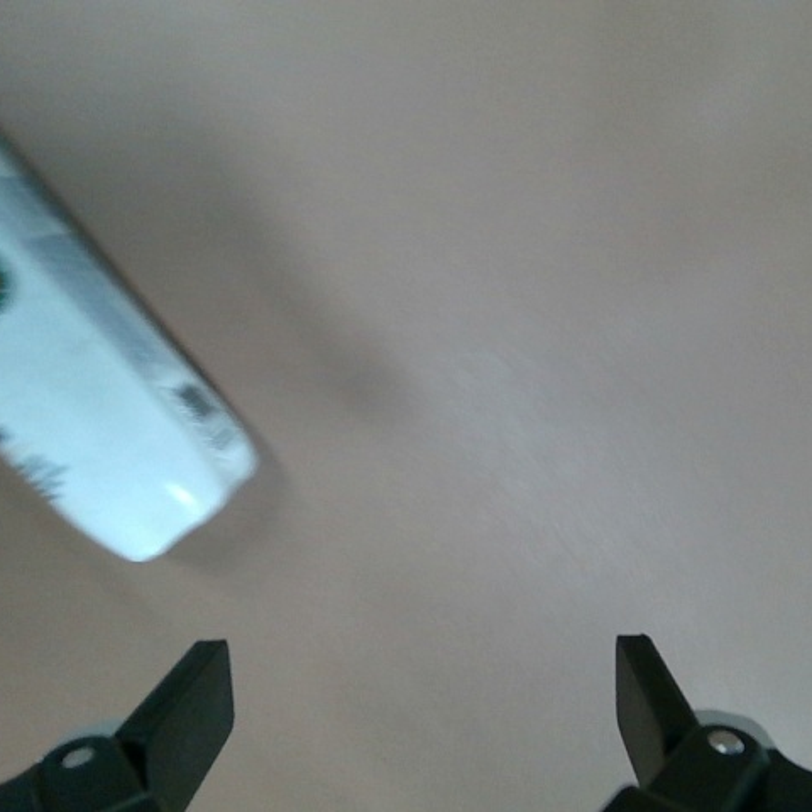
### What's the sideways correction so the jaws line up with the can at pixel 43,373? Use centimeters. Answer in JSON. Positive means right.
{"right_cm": -13.5}

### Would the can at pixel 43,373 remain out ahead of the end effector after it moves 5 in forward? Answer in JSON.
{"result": false}

